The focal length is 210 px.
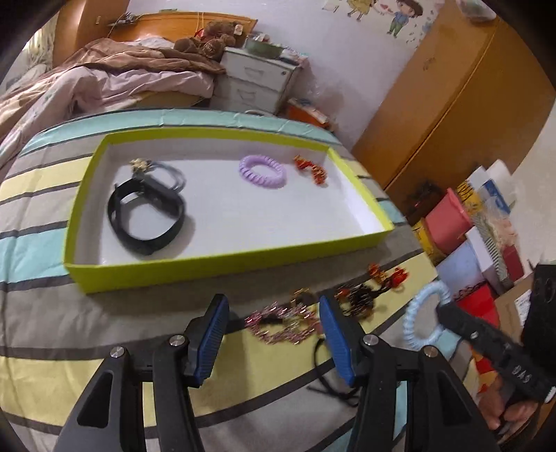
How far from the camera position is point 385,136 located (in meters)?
0.97

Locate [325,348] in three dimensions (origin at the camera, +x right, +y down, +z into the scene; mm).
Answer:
(36, 76, 139)

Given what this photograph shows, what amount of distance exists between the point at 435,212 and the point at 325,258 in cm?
91.4

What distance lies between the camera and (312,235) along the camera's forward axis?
198 mm

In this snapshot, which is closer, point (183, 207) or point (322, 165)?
point (183, 207)

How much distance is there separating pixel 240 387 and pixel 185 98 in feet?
3.59

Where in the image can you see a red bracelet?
(315,169)

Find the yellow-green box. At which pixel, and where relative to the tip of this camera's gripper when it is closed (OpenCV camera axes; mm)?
(226, 259), offset (-28, -25, -9)

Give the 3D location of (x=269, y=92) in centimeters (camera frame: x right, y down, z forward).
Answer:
(-3.4, -79.9, 92.8)

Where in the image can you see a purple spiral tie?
(262, 172)

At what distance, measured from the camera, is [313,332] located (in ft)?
0.47

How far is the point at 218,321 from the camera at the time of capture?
0.321ft

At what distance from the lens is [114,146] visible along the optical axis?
151 mm

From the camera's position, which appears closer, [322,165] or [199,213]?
[199,213]

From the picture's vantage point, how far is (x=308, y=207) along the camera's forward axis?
0.22 m

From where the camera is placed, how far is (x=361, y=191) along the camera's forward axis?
0.24m

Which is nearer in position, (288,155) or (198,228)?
(198,228)

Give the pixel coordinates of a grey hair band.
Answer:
(163, 172)

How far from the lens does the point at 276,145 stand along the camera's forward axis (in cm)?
24.2

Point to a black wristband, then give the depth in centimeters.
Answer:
(146, 216), 14.4 centimeters

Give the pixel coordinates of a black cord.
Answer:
(332, 392)

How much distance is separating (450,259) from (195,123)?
3.101 feet

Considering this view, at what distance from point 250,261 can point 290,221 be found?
7.6cm
